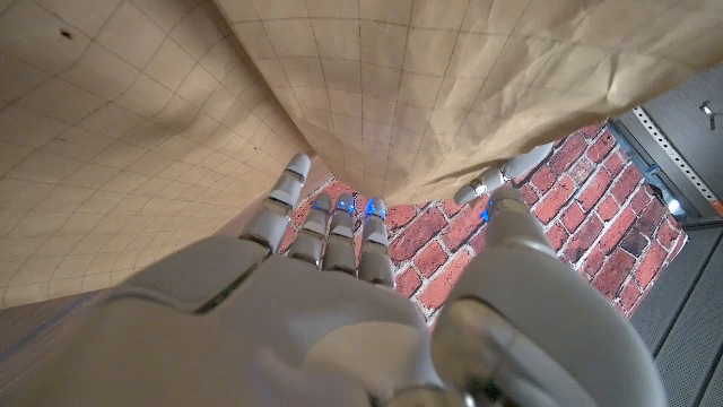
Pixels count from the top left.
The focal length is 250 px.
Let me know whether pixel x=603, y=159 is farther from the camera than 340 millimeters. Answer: Yes
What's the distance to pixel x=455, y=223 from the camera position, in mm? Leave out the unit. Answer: 676
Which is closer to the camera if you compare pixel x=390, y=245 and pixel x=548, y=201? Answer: pixel x=390, y=245
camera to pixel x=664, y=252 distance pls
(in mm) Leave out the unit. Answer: 809
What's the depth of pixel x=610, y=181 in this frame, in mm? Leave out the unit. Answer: 819
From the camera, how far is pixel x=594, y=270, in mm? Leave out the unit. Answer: 742
